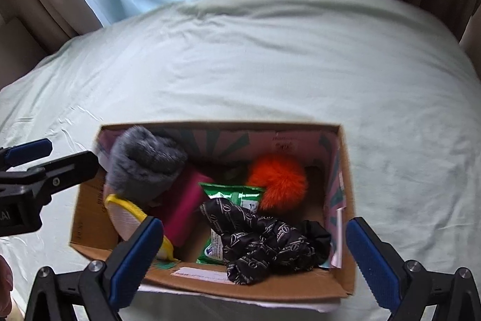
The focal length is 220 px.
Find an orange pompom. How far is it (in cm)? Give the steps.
Pixel: (276, 180)
Edges: (265, 154), (291, 211)
Size in pixels = √((291 - 265)² + (211 - 154)²) = 63 px
True size ≈ 7.1 cm
Distance = focal length × true size / size in pixels = 220 × 7.1 / 63 = 24.8 cm
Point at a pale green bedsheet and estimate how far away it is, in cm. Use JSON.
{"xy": [322, 65], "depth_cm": 37.0}
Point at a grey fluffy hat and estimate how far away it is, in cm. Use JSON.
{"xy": [145, 165], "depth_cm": 20.3}
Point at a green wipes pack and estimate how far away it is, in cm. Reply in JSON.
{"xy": [232, 194], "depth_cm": 23.8}
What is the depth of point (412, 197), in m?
0.25
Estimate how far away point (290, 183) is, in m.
0.23
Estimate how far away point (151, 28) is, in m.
0.54
